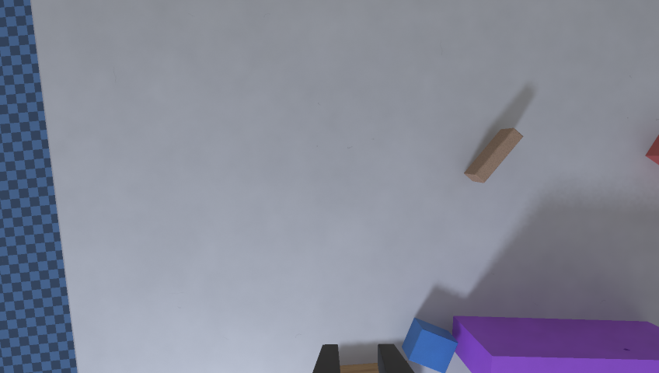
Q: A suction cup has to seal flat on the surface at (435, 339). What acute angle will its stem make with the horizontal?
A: 89 deg
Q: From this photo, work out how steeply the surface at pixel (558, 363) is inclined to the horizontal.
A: 0 deg
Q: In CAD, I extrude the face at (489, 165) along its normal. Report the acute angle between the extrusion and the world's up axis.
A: 1 deg
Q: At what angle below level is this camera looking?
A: 85 deg
